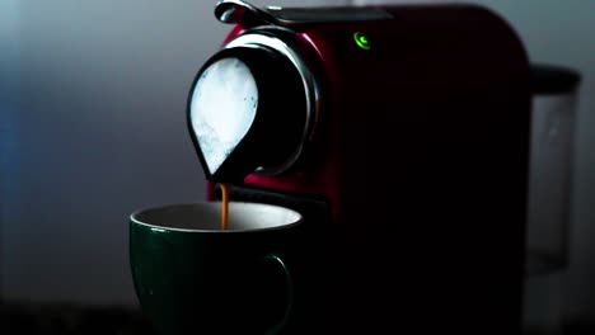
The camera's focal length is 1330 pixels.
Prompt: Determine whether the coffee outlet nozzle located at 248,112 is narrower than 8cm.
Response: yes

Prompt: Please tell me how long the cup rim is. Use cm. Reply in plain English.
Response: In real life, the cup rim is about 8.4cm long.

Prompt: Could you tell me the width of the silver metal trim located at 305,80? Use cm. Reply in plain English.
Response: The estimated width of the silver metal trim located at 305,80 is 6.5cm.

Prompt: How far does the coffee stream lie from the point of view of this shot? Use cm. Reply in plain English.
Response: The coffee stream lies at roughly 66.5cm from the camera.

